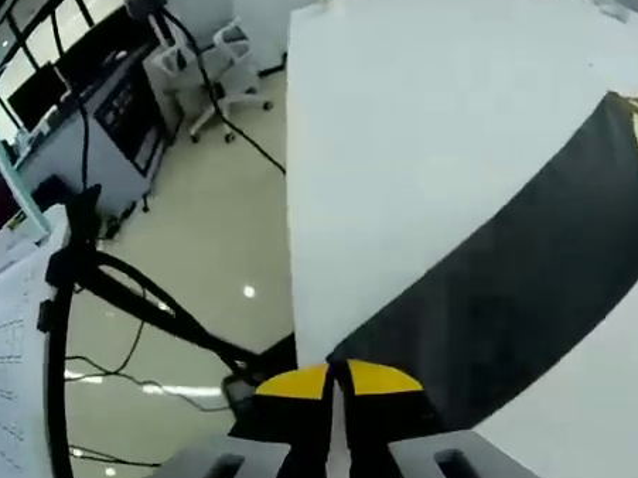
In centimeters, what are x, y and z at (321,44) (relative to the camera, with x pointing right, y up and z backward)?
(0.0, 33.2, -43.8)

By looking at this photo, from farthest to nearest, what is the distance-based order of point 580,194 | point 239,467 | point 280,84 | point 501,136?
point 280,84
point 501,136
point 580,194
point 239,467

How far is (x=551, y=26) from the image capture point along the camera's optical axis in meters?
0.343

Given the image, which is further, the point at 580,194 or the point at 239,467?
the point at 580,194

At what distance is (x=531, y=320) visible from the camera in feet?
0.474

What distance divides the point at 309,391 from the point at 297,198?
0.183m

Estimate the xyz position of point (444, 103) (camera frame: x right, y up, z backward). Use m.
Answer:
(0.130, 0.140, -0.270)

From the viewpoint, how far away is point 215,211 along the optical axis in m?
1.436

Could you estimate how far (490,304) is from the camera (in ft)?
0.522

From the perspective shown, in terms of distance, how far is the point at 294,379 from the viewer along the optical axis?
96 mm

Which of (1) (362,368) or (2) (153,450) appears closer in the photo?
(1) (362,368)

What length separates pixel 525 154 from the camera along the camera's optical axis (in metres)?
0.209

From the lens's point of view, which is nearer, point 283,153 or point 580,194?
point 580,194

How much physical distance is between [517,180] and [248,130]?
177.0cm

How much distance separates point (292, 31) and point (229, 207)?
1.007 meters

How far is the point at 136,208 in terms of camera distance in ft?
5.538

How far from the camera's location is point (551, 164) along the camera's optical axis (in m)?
0.195

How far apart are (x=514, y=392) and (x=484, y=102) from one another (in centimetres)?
27.4

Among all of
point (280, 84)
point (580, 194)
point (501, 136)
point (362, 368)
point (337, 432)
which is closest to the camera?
point (362, 368)

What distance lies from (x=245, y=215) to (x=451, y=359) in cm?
129.3

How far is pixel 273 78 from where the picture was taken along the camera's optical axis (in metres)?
2.089

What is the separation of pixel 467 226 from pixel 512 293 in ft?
0.190

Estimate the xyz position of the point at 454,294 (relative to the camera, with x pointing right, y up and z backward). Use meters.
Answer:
(0.083, -0.035, -0.170)
